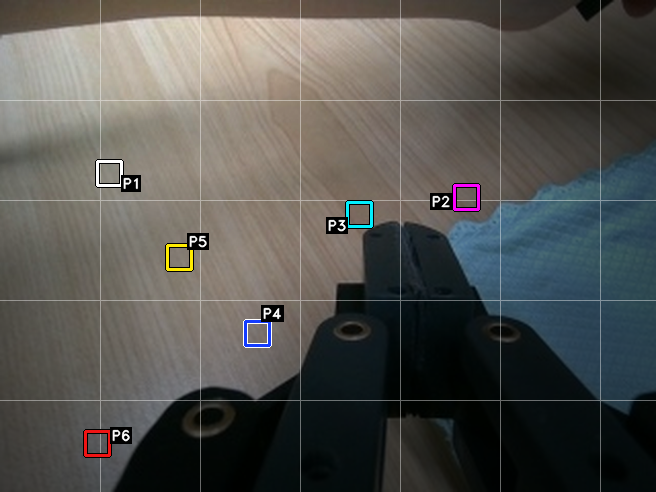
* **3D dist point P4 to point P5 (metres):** 0.040
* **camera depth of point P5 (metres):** 0.152
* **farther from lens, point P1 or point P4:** point P1
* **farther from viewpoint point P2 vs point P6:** point P2
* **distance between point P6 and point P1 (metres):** 0.098
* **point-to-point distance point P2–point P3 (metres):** 0.039
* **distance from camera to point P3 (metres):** 0.156
